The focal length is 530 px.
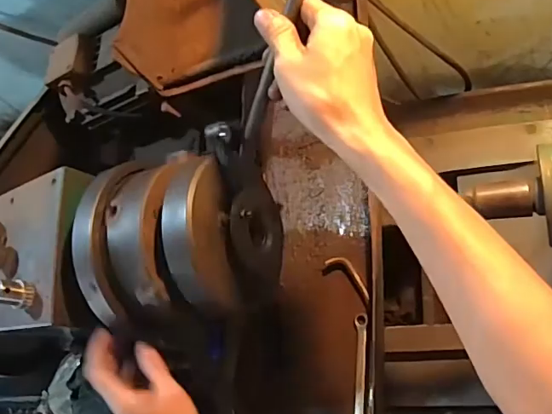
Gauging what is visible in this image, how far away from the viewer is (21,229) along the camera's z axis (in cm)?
53.5

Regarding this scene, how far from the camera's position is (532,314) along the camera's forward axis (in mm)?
262

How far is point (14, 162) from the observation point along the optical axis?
30.23 inches

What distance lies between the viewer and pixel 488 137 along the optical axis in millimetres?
575

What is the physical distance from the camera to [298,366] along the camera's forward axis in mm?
603

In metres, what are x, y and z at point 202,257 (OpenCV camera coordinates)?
(-0.060, 0.041, 0.428)

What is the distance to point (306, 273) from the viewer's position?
0.635 meters

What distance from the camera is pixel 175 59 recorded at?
23.36 inches

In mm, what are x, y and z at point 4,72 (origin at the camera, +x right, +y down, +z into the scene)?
(-685, -378, 1190)

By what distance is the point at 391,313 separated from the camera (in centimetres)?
58.8

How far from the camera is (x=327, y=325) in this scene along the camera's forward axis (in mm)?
602
